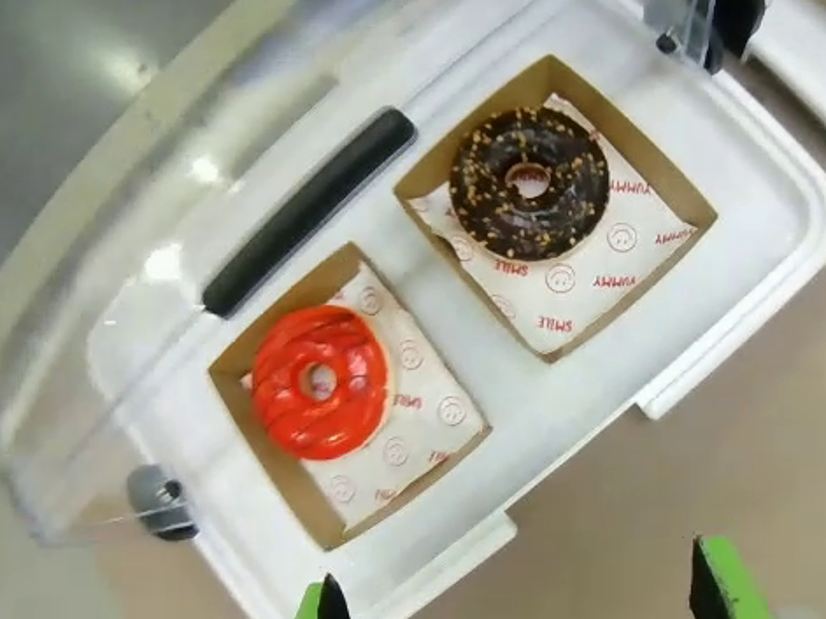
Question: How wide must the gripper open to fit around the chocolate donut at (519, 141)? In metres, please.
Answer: 0.091 metres

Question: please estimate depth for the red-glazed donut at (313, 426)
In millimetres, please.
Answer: 372 millimetres

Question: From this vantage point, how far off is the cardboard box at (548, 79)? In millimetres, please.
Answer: 355 millimetres

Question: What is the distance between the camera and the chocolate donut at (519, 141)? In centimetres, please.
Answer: 34.9 centimetres

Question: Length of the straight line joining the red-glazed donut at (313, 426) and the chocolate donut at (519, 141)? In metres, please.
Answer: 0.207 metres

